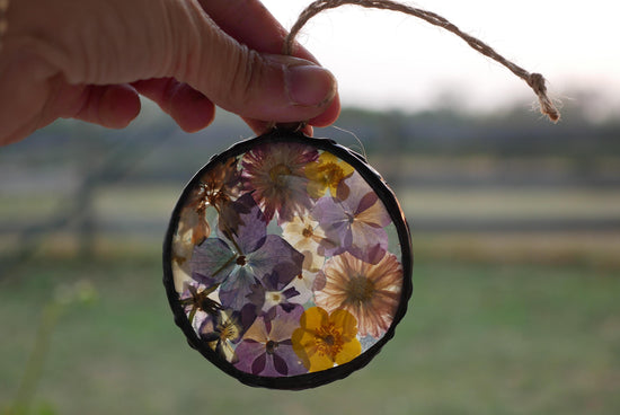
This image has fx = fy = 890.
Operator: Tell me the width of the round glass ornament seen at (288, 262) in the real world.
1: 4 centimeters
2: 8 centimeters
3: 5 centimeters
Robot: 2
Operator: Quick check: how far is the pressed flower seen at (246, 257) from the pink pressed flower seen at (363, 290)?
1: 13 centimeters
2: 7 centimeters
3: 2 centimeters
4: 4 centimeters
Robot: 4
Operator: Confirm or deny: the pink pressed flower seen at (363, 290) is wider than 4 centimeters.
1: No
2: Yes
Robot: 1
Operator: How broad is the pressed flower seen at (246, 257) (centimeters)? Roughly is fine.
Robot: 3 centimeters
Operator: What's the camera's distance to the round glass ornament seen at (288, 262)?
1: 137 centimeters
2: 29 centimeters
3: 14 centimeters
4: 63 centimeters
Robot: 2
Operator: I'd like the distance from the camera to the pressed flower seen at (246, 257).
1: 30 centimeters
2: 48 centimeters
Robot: 1
